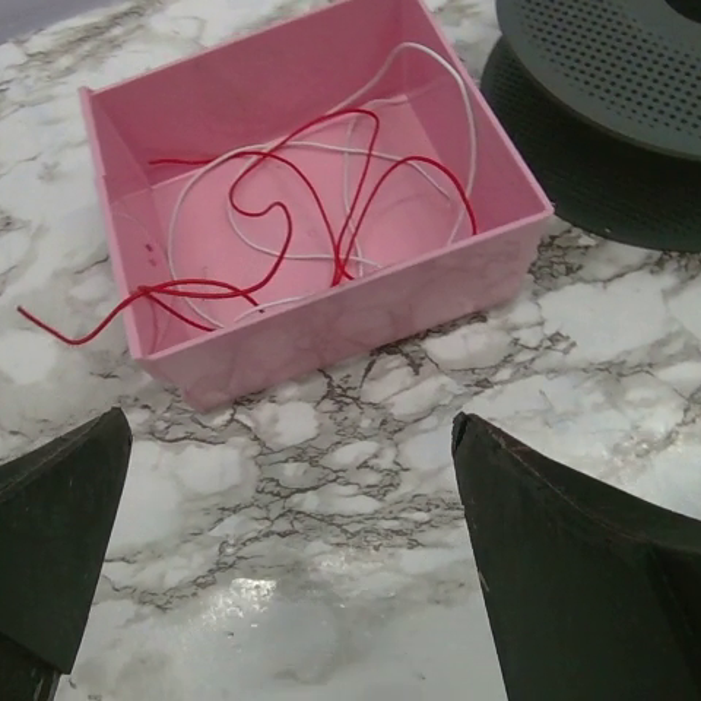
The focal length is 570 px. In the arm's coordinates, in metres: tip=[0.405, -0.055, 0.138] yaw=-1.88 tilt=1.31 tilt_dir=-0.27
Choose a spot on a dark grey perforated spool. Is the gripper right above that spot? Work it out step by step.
Dark grey perforated spool: at (678, 81)
Going straight down, the gripper lands at: (338, 510)
Error right in the image ≈ 0.153 m
Error up in the image ≈ 0.158 m
Image right, in the arm's axes = (cos(yaw), sin(yaw)) = (cos(-1.88), sin(-1.88)) = (-0.304, -0.953)
Image up, in the arm's axes = (-sin(yaw), cos(yaw)) = (0.953, -0.304)
Move = error right × image right + error up × image up = 0.153 × (-0.304, -0.953) + 0.158 × (0.953, -0.304) = (0.104, -0.194) m
Goal = tip + move = (0.405, -0.055) + (0.104, -0.194) = (0.509, -0.249) m
Distance to move = √(0.104² + (-0.194)²) = 0.220 m
Lined up (within 0.02 m)? 0.220 ≥ 0.02, so no
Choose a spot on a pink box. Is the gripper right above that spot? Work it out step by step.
Pink box: at (243, 94)
Going straight down, the gripper lands at: (338, 510)
Error right in the image ≈ -0.041 m
Error up in the image ≈ 0.206 m
Image right, in the arm's axes = (cos(yaw), sin(yaw)) = (cos(-1.88), sin(-1.88)) = (-0.304, -0.953)
Image up, in the arm's axes = (-sin(yaw), cos(yaw)) = (0.953, -0.304)
Move = error right × image right + error up × image up = -0.041 × (-0.304, -0.953) + 0.206 × (0.953, -0.304) = (0.209, -0.024) m
Goal = tip + move = (0.405, -0.055) + (0.209, -0.024) = (0.614, -0.079) m
Distance to move = √(0.209² + (-0.024)²) = 0.210 m
Lined up (within 0.02 m)? 0.210 ≥ 0.02, so no
